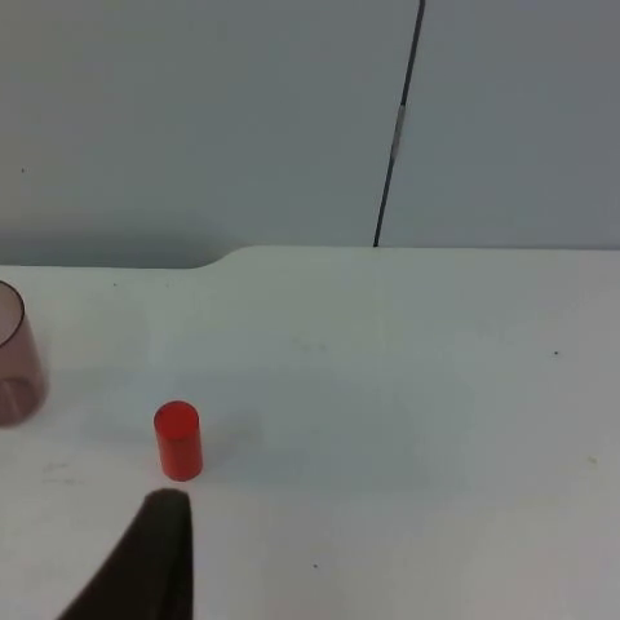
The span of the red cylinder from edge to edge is 2.7 cm.
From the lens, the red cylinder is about 51.0 cm away.
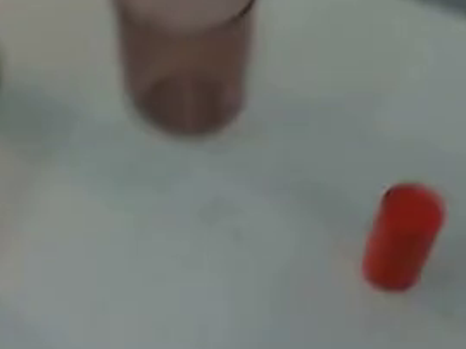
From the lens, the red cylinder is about 45.4 cm away.
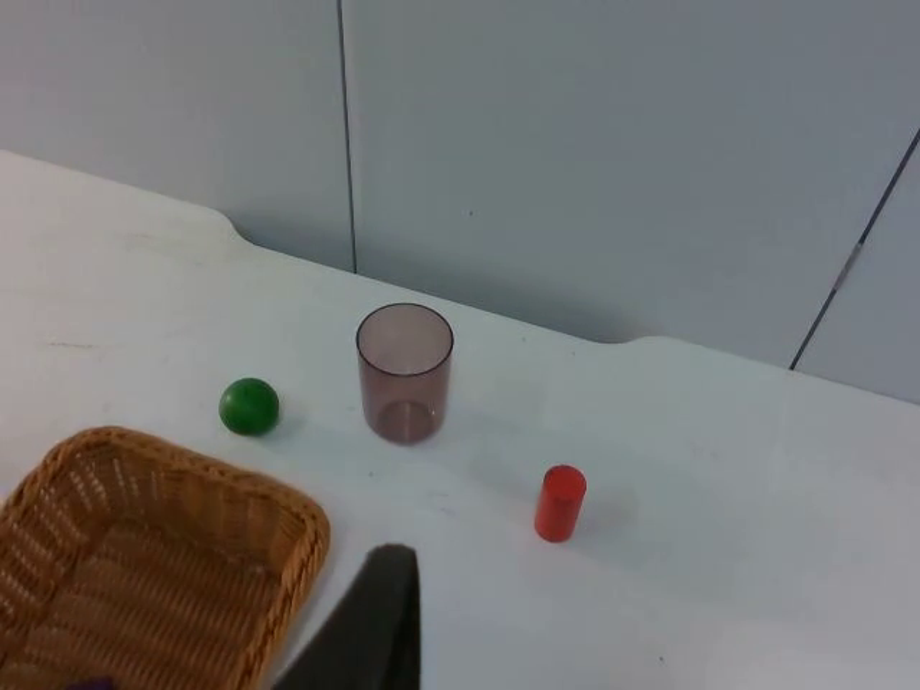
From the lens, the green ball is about 65.4 cm away.
